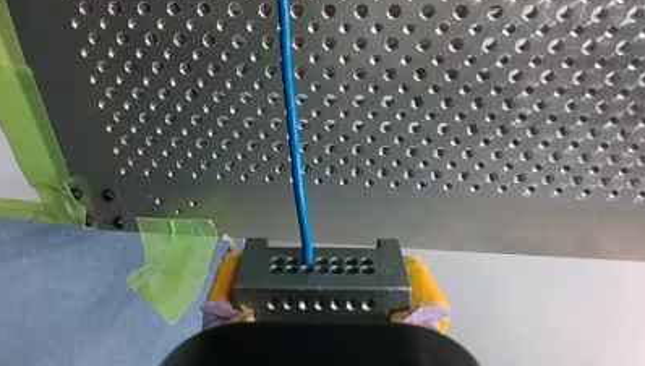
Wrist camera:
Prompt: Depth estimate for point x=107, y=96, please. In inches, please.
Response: 14.2 inches.

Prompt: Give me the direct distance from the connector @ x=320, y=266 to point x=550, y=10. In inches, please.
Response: 10.1 inches.

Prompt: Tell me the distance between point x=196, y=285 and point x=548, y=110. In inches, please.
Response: 12.1 inches.

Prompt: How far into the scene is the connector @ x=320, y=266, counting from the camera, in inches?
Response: 4.6 inches.

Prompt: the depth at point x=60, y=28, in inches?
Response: 13.1 inches.

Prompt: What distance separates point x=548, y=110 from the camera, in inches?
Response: 13.1 inches.

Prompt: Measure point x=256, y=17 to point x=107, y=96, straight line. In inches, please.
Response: 5.2 inches.

